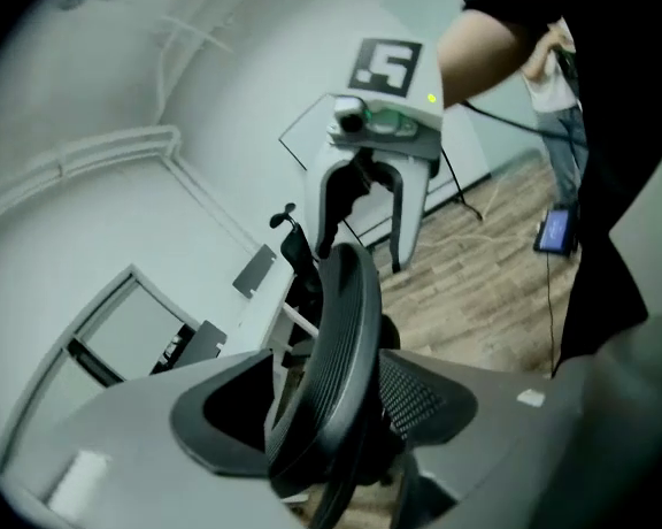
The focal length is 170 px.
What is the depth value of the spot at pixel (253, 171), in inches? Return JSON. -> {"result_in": 71.3}
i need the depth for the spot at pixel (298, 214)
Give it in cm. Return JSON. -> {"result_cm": 209.6}
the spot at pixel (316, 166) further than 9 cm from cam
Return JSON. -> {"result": true}
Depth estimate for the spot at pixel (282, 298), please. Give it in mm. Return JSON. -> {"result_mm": 1252}
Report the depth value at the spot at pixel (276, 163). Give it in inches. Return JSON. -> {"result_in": 69.6}
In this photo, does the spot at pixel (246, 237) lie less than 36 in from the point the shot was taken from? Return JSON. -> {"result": false}
